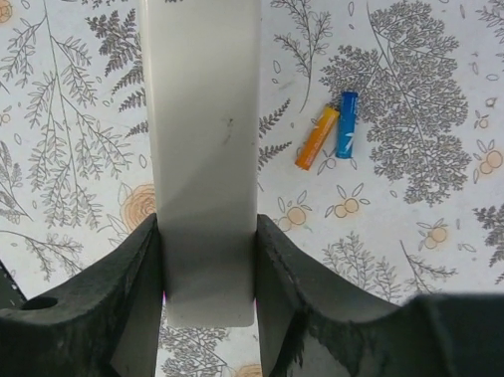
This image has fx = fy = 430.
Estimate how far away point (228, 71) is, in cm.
10.6
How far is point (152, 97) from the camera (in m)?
0.109
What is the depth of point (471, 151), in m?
0.278
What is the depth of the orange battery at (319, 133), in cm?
27.4
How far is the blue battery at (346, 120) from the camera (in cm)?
27.6
